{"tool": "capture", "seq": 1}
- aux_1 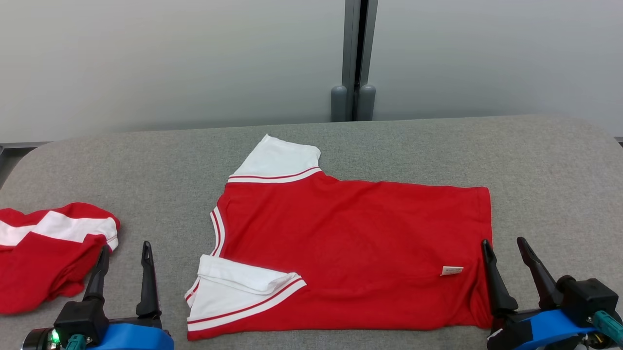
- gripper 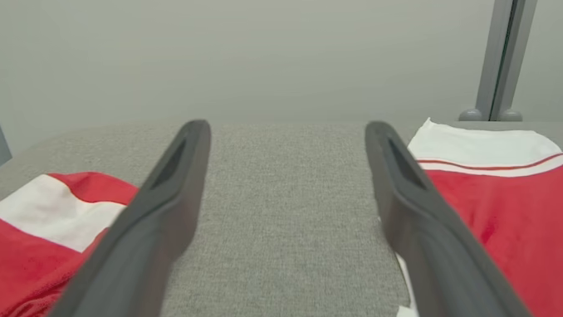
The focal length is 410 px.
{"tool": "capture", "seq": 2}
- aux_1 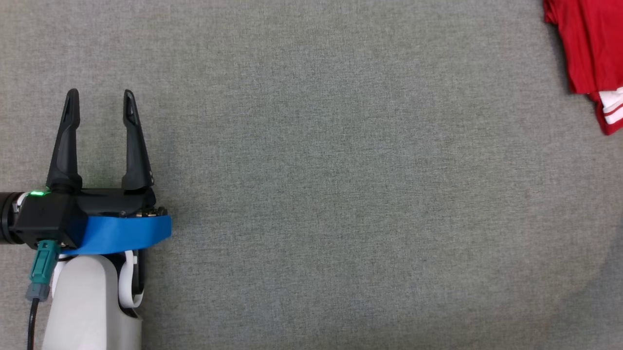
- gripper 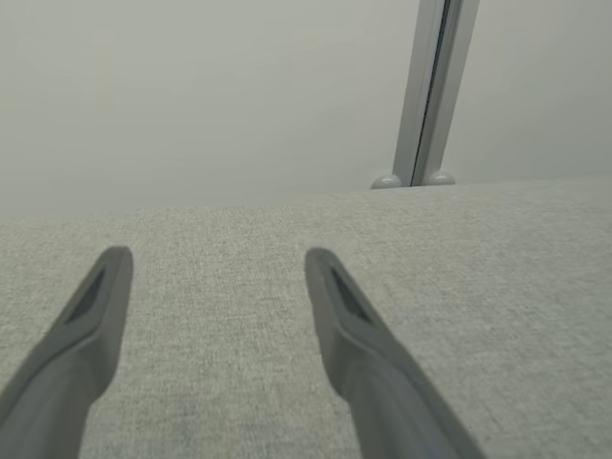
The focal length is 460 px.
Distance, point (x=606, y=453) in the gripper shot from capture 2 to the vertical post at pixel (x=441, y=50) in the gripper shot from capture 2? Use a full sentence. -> Measured in 3D, the distance from point (x=606, y=453) in the gripper shot from capture 2 to the vertical post at pixel (x=441, y=50) in the gripper shot from capture 2 is 50 cm.
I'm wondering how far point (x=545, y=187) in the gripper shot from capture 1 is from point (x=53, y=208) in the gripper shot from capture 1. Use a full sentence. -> Going straight from point (x=53, y=208) in the gripper shot from capture 1 to point (x=545, y=187) in the gripper shot from capture 1 covers 36 cm.
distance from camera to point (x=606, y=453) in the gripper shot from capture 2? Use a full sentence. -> Point (x=606, y=453) in the gripper shot from capture 2 appears at a camera distance of 13 cm.
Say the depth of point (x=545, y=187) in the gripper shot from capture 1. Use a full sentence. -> The distance from the camera to point (x=545, y=187) in the gripper shot from capture 1 is 31 cm.
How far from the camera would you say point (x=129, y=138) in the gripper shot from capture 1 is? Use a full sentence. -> Measured from the camera, point (x=129, y=138) in the gripper shot from capture 1 is 46 cm away.
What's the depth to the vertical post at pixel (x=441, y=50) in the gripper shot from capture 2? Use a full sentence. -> From where the picture was taken, the vertical post at pixel (x=441, y=50) in the gripper shot from capture 2 is about 55 cm away.
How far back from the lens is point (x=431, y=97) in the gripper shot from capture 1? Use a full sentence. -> The distance from the camera to point (x=431, y=97) in the gripper shot from capture 1 is 71 cm.
